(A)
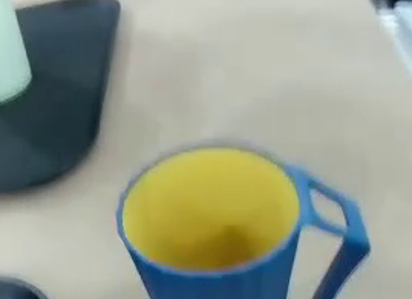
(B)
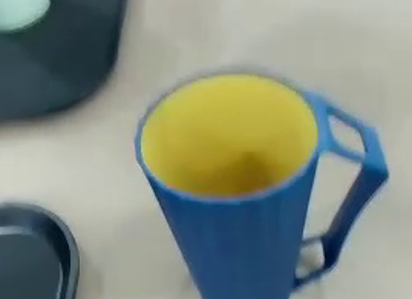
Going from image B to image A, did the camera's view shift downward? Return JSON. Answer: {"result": "no"}
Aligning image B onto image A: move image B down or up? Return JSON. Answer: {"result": "down"}
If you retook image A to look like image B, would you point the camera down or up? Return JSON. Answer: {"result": "down"}
